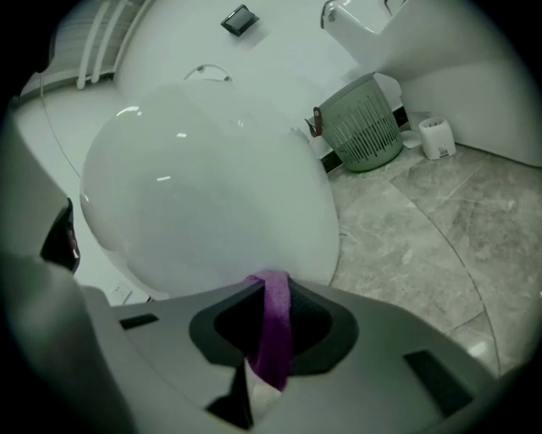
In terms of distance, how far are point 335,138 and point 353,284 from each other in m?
0.467

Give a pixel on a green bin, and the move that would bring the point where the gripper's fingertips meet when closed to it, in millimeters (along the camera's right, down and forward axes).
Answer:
(363,126), offset (294, -348, 210)

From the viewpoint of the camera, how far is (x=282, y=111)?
0.581 meters

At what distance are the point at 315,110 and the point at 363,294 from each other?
51.8 centimetres

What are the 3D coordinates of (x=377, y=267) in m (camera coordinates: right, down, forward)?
(0.194, 0.096, 0.197)

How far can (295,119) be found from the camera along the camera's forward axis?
1.947ft

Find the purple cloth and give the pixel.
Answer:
(273,326)

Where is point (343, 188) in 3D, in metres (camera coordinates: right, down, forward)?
(0.274, -0.116, 0.477)

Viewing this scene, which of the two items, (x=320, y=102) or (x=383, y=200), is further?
(x=320, y=102)

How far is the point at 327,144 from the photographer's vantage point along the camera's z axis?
62.6 centimetres

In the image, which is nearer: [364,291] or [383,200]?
[364,291]

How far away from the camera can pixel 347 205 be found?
389 millimetres

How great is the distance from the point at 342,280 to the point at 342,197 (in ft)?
1.024

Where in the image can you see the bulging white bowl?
(212, 204)

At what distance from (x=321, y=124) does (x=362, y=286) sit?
48.7cm

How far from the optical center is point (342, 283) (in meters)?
0.228

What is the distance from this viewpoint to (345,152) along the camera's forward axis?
1.393 ft

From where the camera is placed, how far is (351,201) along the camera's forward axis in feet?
1.279

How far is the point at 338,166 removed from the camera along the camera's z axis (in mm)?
666

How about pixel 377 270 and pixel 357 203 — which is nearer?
pixel 377 270
